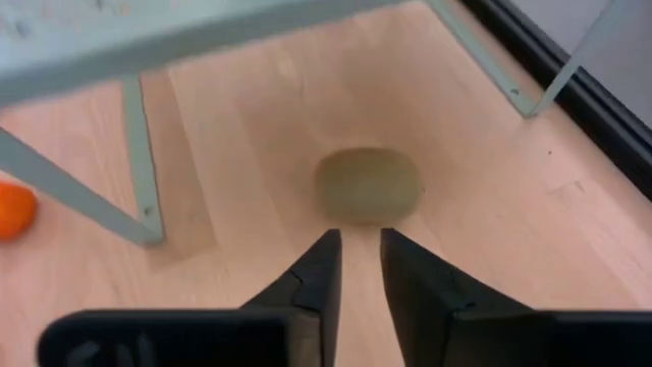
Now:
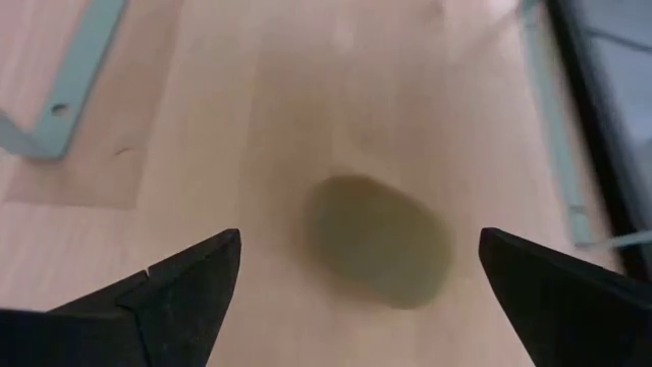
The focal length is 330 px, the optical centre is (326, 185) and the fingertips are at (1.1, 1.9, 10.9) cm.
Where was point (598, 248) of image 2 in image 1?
[542, 108]
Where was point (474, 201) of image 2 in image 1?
[427, 127]
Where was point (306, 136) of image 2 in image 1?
[294, 145]
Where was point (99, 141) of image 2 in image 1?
[178, 217]
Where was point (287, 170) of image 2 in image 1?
[293, 172]
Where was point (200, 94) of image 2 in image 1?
[218, 157]
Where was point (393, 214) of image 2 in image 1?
[373, 163]
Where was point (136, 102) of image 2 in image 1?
[185, 184]
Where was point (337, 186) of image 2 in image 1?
[328, 164]
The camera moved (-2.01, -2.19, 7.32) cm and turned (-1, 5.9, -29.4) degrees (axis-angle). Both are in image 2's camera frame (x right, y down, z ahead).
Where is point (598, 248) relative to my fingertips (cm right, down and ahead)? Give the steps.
In image 1: (542, 108)
Lens distortion: small
With the camera's turn undone = (542, 108) rotated by (1, -5.9, 29.4) degrees = (508, 208)
Parallax in x = 508 − 598 = -90 px
Pixels from centre = 508 − 326 = 182 px
Depth = (focal length × move right − pixels from centre × move ahead) ÷ parallax = (330 × (-2.01) − 182 × 7.32) ÷ (-90) = (-663.3 − 1332.24) ÷ (-90) = -1995.54 ÷ (-90) = 22.2 cm
Right of the camera ≈ 18.5 cm
Down from the camera ≈ 4.2 cm
Offset = (right, down, depth) − fingertips = (18.5, 4.2, 22.2) − (1.1, 1.9, 10.9) = (17.4, 2.3, 11.3) cm
Between the fingers? no
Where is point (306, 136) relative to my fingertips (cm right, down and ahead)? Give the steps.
In image 1: (294, 145)
Lens distortion: small
With the camera's turn undone = (294, 145) rotated by (1, -5.9, 29.4) degrees = (286, 120)
Parallax in x = 286 − 306 = -20 px
Pixels from centre = 286 − 326 = -40 px
Depth = (focal length × move right − pixels from centre × move ahead) ÷ parallax = (330 × (-2.01) − (-40) × 7.32) ÷ (-20) = (-663.3 − (-292.8)) ÷ (-20) = -370.5 ÷ (-20) = 18.5 cm
Right of the camera = (x − centre x) × depth ÷ focal length = (306 − 326) × 18.5 ÷ 330 = -1.1 cm
Down from the camera = (y − centre y) × depth ÷ focal length = (136 − 185) × 18.5 ÷ 330 = -2.7 cm
Offset = (right, down, depth) − fingertips = (-1.1, -2.7, 18.5) − (1.1, 1.9, 10.9) = (-2.2, -4.6, 7.6) cm
Between the fingers? no
